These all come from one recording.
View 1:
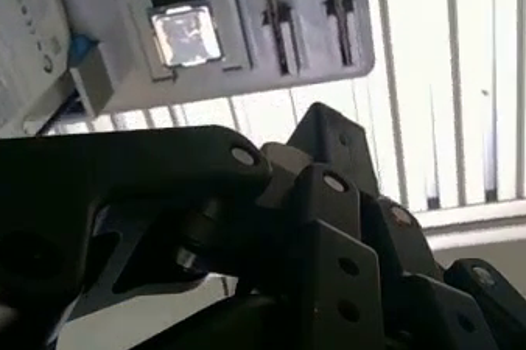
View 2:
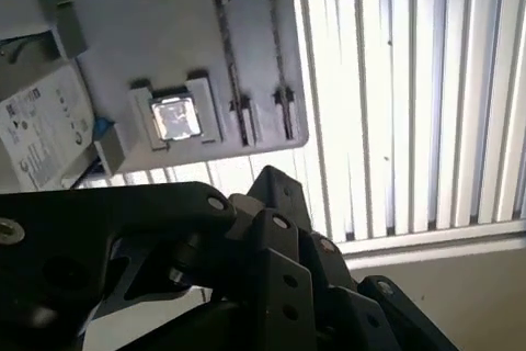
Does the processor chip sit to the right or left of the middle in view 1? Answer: left
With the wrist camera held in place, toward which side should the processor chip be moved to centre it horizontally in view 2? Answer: right
